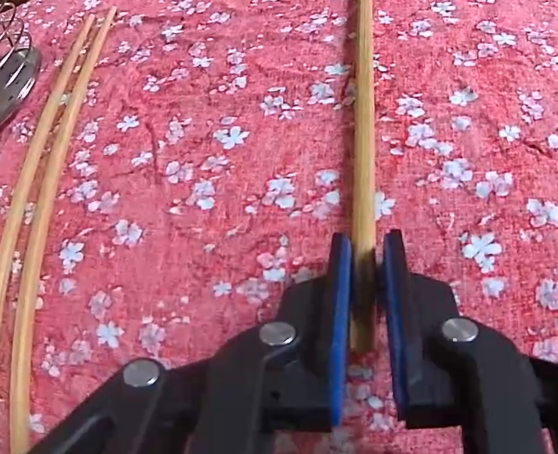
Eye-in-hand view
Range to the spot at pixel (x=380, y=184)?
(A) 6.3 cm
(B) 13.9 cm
B
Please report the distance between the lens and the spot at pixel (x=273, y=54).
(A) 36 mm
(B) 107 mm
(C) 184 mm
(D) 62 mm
C
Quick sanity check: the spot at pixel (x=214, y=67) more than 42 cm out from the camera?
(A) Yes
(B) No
B
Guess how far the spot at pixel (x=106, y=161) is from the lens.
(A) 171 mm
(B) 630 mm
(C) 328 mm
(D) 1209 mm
A
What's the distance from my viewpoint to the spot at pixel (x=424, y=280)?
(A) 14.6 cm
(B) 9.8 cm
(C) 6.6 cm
B
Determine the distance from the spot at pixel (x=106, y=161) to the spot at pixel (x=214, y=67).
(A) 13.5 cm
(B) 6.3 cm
B
